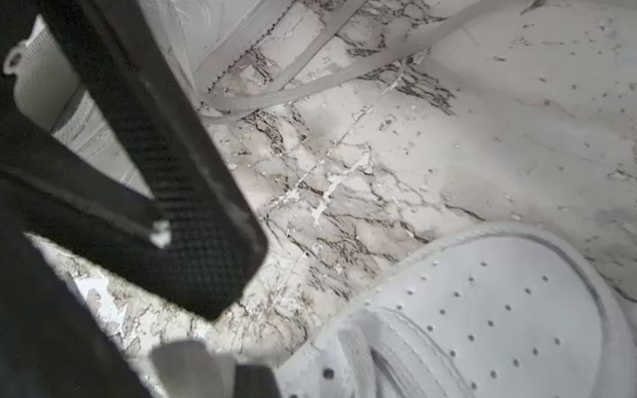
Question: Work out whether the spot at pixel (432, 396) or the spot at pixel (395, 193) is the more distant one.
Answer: The spot at pixel (395, 193) is farther.

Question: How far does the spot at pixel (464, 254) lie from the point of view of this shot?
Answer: 20.3 cm from the camera.

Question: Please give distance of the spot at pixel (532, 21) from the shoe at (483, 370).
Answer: Close to 18.2 cm.

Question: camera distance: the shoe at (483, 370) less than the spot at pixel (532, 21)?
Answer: yes

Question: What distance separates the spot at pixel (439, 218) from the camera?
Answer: 26.3 cm or so.

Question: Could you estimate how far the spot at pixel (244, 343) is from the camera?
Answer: 26.3 cm from the camera.

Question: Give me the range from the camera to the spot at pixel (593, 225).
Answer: Somewhere near 24.9 cm.

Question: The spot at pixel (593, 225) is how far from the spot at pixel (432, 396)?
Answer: Roughly 11.8 cm.

